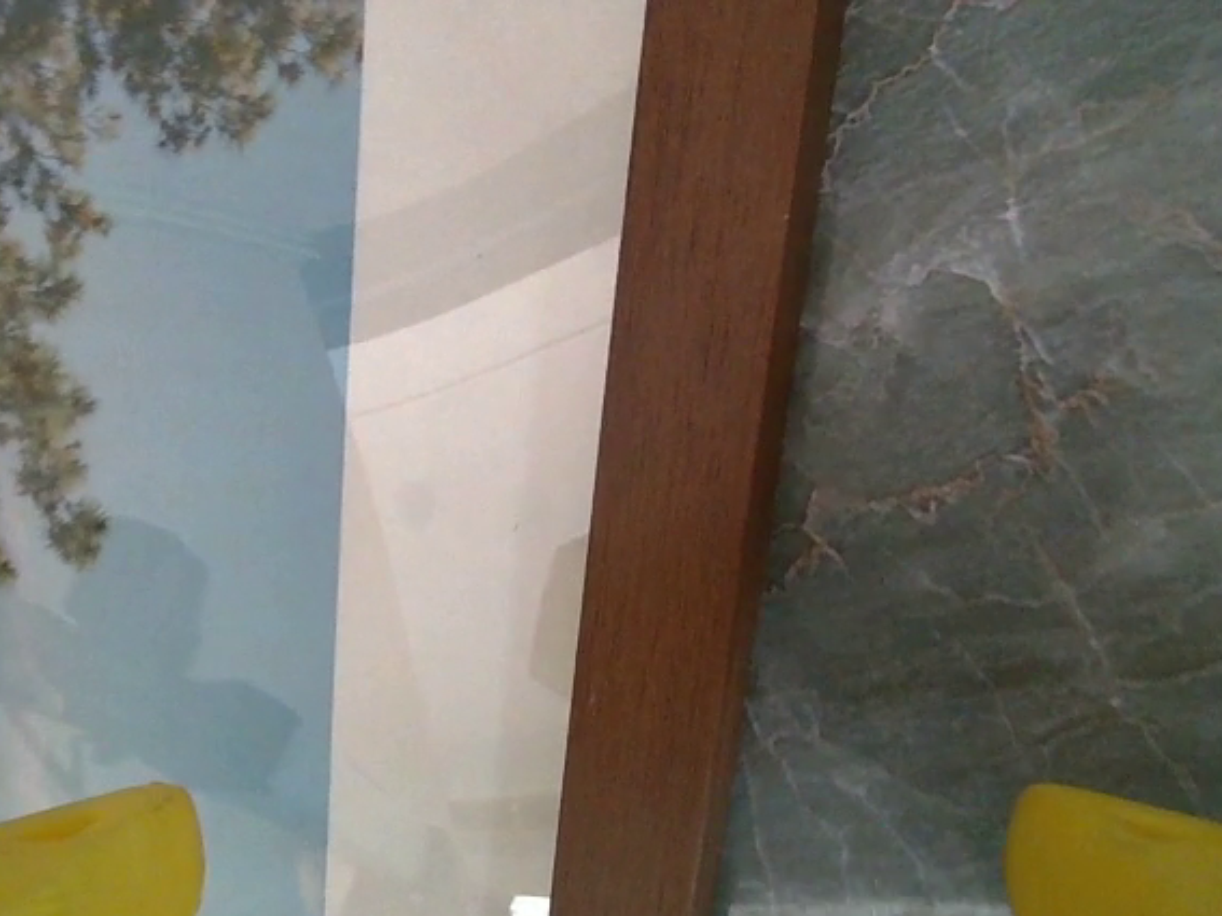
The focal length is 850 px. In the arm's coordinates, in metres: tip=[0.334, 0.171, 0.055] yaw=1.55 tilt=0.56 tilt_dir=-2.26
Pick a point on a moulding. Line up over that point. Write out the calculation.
Moulding: pixel (690, 539)
Where the gripper would land: (690, 740)
Offset right in the image: about -0.001 m
Offset up in the image: about 0.028 m
Image right, in the arm's axes = (cos(yaw), sin(yaw)) = (cos(1.55), sin(1.55)) = (0.021, 1.000)
Image up, in the arm's axes = (-sin(yaw), cos(yaw)) = (-1.000, 0.021)
Move = offset right * image right + offset up * image up = -0.001 * (0.021, 1.000) + 0.028 * (-1.000, 0.021) = (-0.028, 0.000) m
Goal = tip + move = (0.334, 0.171) + (-0.028, 0.000) = (0.306, 0.171) m
Distance to move = sqrt((-0.028)^2 + 0.000^2) = 0.028 m
Lined up before moving (within 0.02 m)? 0.028 >= 0.02, so no
